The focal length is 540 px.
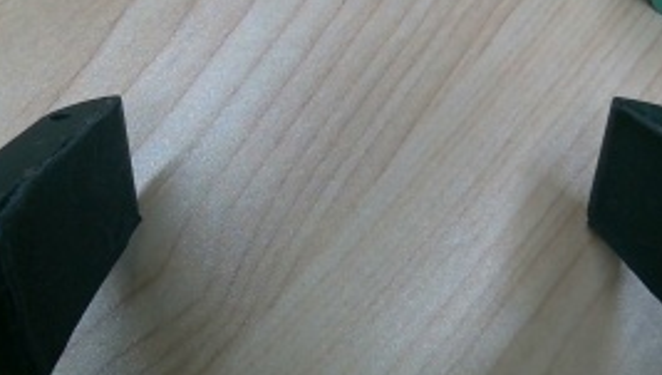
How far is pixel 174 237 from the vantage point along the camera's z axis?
0.330 ft

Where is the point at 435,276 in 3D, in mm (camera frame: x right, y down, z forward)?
(19, 16, 99)

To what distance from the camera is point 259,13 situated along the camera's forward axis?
0.377ft

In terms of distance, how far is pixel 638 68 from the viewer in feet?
0.369

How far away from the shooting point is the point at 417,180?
4.11 inches

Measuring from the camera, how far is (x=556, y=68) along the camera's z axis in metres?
0.112

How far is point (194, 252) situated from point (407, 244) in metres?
0.039

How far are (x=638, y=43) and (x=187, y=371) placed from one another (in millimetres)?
112

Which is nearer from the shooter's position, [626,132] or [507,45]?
[626,132]

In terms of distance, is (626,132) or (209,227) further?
(209,227)

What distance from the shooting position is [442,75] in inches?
4.38

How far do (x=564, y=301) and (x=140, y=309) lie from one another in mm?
76

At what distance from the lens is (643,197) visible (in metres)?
0.078

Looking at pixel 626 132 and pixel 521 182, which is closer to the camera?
pixel 626 132

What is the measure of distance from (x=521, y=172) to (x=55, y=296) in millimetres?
83

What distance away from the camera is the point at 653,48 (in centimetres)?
11.4

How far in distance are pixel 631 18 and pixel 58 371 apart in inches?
5.27

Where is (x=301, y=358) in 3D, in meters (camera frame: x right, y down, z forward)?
(-0.005, 0.029, 0.095)

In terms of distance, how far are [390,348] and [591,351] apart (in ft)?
0.115

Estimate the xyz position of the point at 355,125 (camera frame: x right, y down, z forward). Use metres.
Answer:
(0.005, -0.013, 0.108)

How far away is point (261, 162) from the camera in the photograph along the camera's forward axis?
0.105 m
